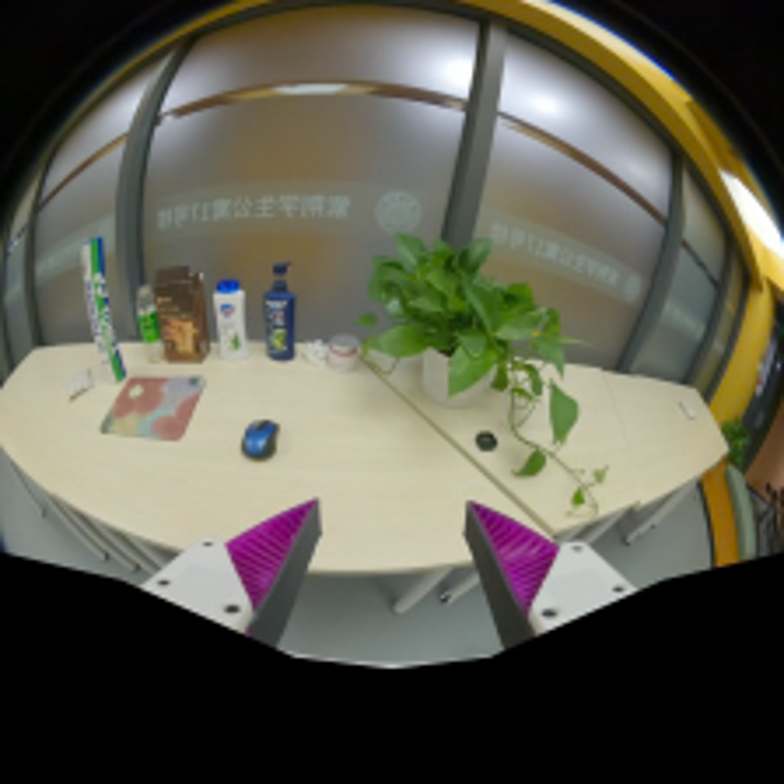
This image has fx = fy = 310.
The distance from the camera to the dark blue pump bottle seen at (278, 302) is 63.3 cm.
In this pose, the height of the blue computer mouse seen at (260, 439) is 3.7 cm.
